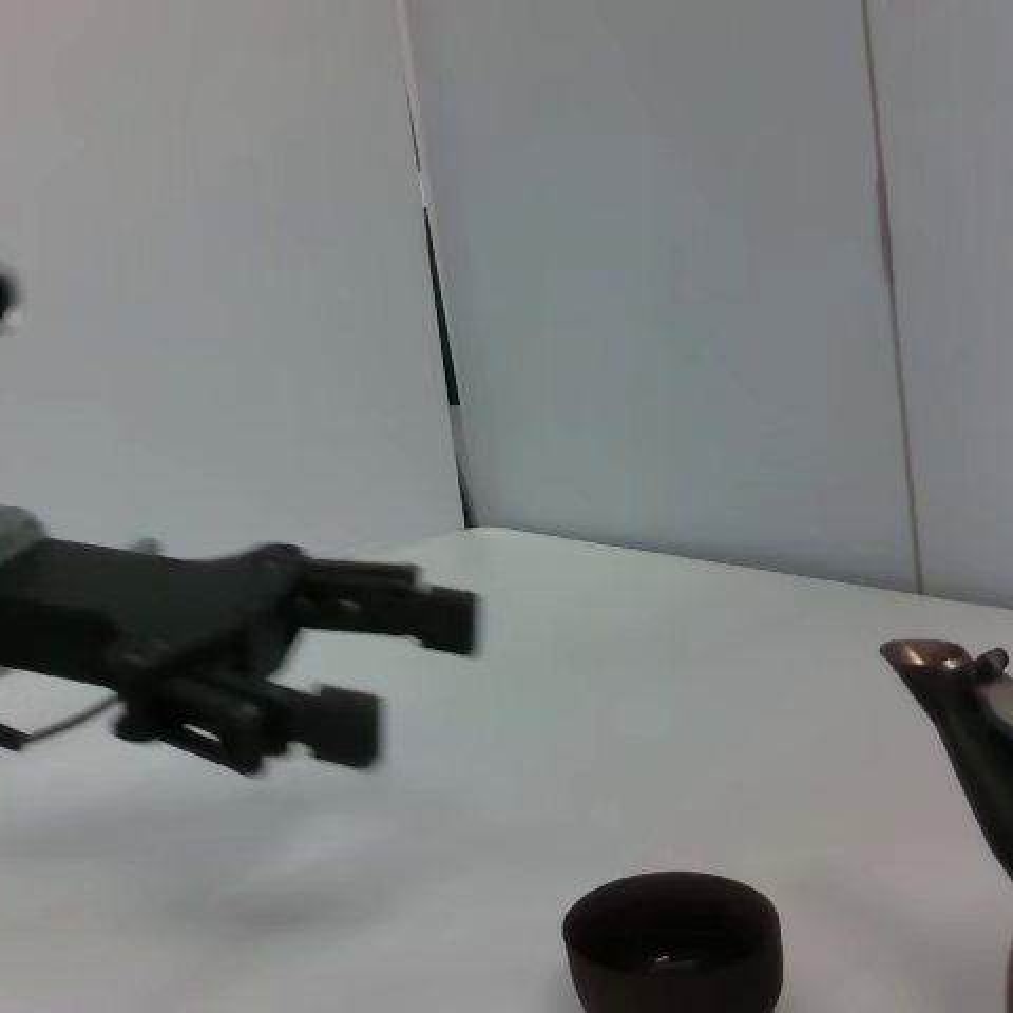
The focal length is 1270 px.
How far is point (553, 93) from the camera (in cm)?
81.1
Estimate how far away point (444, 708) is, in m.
0.600
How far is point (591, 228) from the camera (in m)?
0.812
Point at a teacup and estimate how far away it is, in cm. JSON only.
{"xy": [672, 944], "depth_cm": 33.3}
